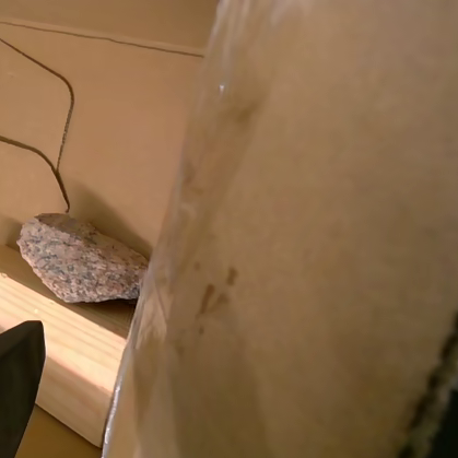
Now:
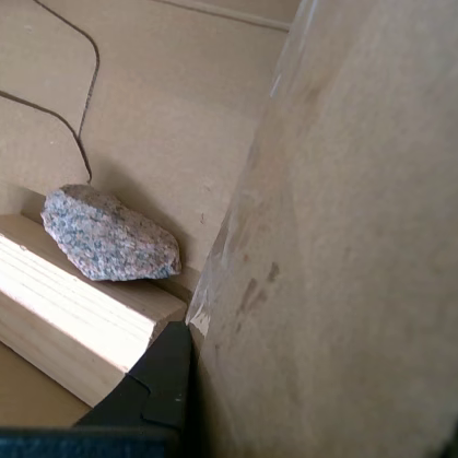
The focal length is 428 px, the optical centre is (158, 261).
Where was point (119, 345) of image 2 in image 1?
[95, 365]
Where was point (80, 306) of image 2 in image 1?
[56, 328]
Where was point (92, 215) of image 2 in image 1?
[65, 241]
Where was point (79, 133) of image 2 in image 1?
[57, 167]
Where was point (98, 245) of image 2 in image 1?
[71, 268]
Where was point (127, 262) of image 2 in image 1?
[98, 283]
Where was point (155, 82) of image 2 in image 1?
[124, 116]
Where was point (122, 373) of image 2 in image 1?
[99, 391]
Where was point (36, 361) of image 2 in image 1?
hidden
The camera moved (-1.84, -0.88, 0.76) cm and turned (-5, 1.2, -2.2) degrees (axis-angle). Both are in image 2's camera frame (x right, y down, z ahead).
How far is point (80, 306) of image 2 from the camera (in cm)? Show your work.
In image 1: (56, 328)
Lens distortion: small
Corrected for the turn = (56, 328) rotated by (5, -1.2, 2.2) degrees = (46, 286)
Shift in x = 46 − 80 = -34 px
Pixels from centre = 46 − 158 = -112 px
Depth = (focal length × move right − pixels from centre × move ahead) / shift = (428 × (-1.84) − (-112) × 0.76) / (-34) = (-787.52 − (-85.12)) / (-34) = -702.4 / (-34) = 20.7 cm
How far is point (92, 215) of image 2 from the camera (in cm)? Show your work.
In image 1: (65, 241)
Lens distortion: small
Corrected for the turn = (65, 241) rotated by (5, -1.2, 2.2) degrees = (56, 199)
Shift in x = 56 − 92 = -36 px
Pixels from centre = 56 − 158 = -102 px
Depth = (focal length × move right − pixels from centre × move ahead) / shift = (428 × (-1.84) − (-102) × 0.76) / (-36) = (-787.52 − (-77.52)) / (-36) = -710 / (-36) = 19.7 cm
